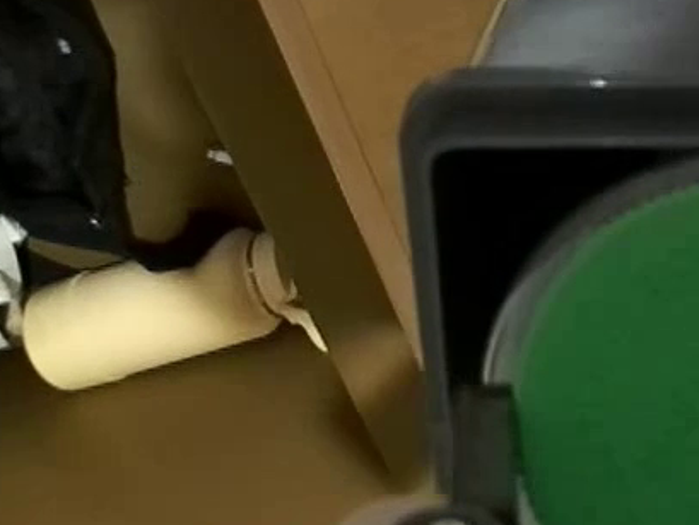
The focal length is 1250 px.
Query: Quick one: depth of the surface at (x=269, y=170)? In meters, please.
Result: 0.725 meters
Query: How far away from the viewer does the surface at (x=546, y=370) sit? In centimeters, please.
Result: 15.7 centimeters
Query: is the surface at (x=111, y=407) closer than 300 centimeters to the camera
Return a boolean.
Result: true
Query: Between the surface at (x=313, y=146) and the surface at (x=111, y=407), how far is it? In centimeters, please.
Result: 46.4 centimeters
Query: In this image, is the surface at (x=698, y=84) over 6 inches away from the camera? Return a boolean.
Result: true
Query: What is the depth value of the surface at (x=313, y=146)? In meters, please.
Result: 0.694 meters
